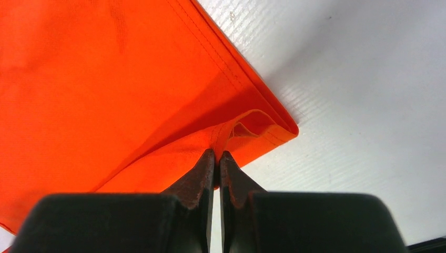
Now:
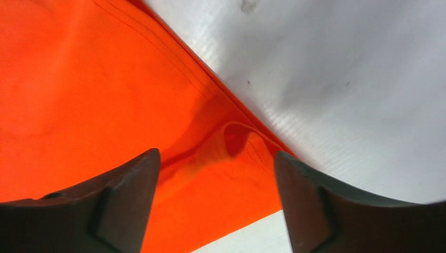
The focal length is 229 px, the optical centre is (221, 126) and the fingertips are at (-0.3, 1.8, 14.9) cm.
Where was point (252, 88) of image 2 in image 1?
[235, 20]
